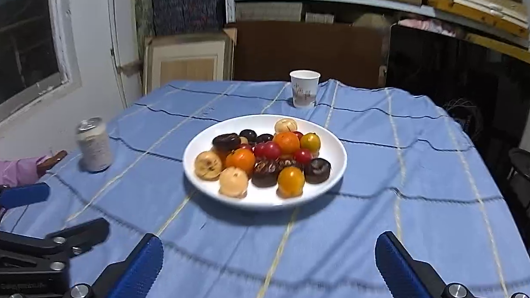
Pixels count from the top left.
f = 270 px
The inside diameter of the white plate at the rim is 24.5 cm.
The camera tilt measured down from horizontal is 32°.
